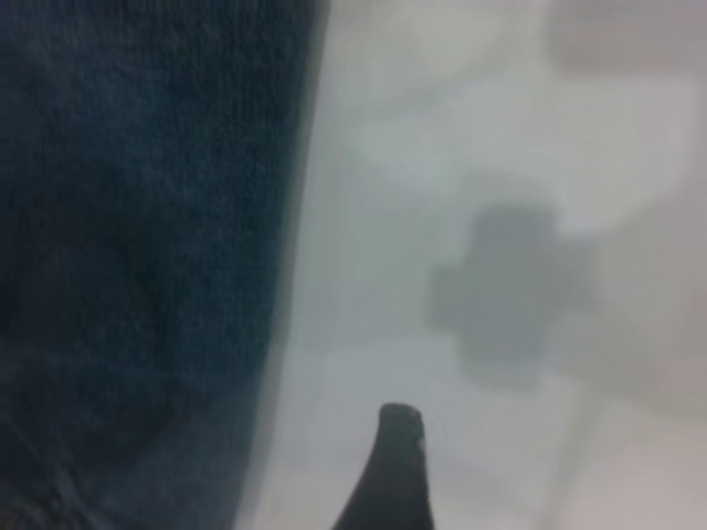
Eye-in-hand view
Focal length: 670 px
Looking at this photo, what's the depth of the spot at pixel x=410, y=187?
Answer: ~21.9 cm
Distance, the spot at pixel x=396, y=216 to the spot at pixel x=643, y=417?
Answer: ~10.5 cm
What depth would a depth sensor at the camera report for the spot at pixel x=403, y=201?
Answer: ~22.1 cm
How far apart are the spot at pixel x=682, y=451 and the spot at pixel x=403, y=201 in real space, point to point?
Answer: ~12.4 cm
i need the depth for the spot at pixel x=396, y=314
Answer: ~23.2 cm
